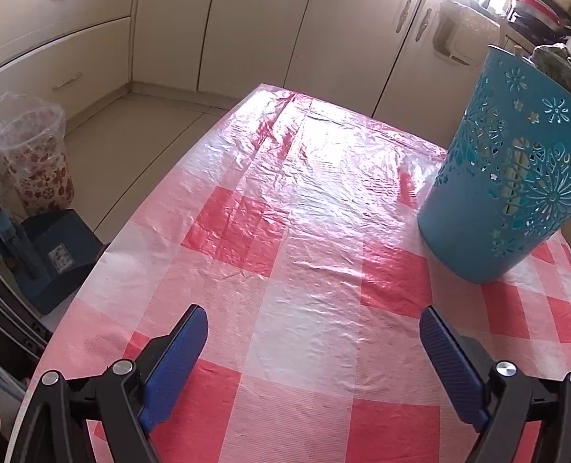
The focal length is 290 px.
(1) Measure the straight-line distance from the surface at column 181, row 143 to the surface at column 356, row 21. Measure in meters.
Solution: It comes to 0.759 m.
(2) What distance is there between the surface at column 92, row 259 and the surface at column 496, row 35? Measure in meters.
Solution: Estimated: 1.316 m.
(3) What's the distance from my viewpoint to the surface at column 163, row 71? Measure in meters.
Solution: 1.049 m from the camera.
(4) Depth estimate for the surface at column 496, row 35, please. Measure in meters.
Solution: The depth is 0.573 m.
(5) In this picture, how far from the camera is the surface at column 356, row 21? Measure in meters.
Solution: 0.790 m.
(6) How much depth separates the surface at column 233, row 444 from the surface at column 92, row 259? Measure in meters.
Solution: Looks like 0.469 m.
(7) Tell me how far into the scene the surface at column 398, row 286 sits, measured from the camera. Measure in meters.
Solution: It's 0.175 m away.
